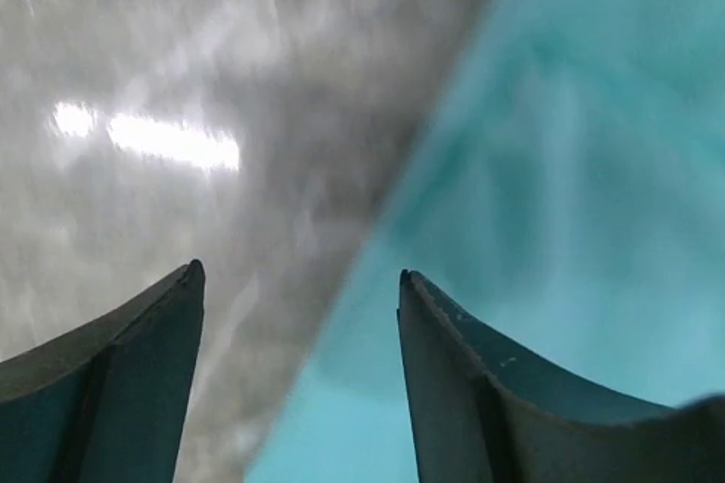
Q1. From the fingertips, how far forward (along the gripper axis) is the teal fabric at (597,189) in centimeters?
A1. Approx. 4.1cm

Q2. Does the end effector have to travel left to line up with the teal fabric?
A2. No

